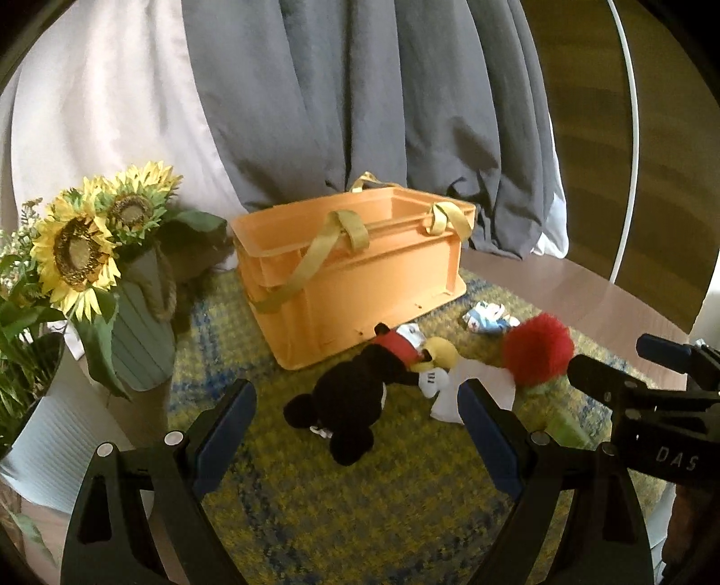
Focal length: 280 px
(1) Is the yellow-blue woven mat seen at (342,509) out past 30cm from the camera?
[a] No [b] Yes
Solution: a
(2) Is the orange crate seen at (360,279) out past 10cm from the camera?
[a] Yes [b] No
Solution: a
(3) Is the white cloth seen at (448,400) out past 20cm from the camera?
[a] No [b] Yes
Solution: b
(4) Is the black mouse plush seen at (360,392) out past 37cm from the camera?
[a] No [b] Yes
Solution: a
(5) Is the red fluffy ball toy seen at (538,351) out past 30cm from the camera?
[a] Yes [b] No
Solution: b
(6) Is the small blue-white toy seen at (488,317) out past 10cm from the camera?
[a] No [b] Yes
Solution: b
